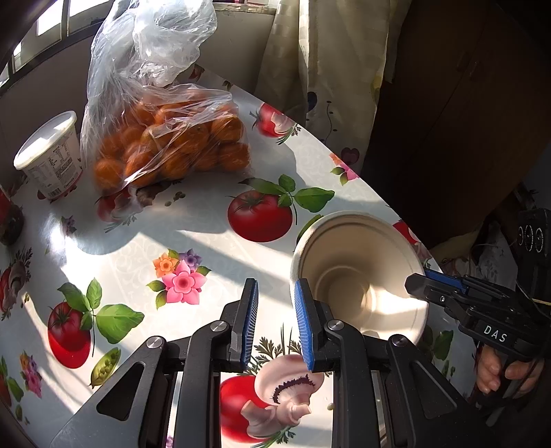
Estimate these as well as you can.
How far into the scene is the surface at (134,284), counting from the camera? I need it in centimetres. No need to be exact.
16 cm
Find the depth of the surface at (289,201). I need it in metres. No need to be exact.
0.24 m
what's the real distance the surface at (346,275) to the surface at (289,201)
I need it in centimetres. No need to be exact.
10 cm
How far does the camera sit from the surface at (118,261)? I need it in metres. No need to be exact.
0.16 m
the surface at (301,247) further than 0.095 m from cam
Yes
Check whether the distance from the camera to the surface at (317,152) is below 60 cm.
Yes
